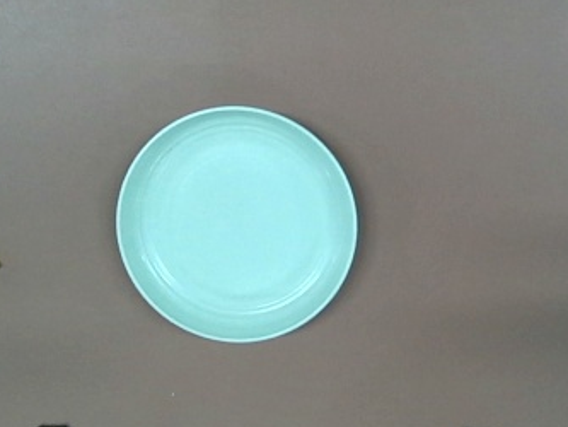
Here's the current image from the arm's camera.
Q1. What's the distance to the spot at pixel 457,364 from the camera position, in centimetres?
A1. around 58.2 centimetres

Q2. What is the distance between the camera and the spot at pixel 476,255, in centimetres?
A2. around 56.2 centimetres

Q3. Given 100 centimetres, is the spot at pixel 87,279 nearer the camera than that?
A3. yes

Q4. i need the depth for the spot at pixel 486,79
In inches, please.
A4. around 21.1 inches

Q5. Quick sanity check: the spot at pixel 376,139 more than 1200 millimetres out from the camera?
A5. no

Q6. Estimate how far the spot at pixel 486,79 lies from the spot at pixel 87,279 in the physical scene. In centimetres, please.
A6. around 38.4 centimetres

